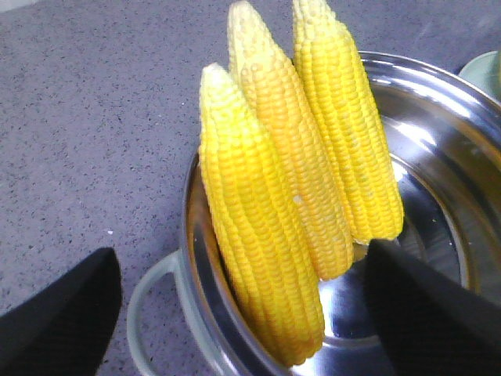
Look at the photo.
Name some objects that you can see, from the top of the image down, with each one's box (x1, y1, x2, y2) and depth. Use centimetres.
yellow corn cob: [293, 0, 403, 244], 23.0 cm
yellow corn cob: [228, 1, 353, 280], 21.4 cm
stainless steel bowl: [178, 52, 501, 376], 28.4 cm
yellow corn cob: [200, 64, 324, 367], 20.3 cm

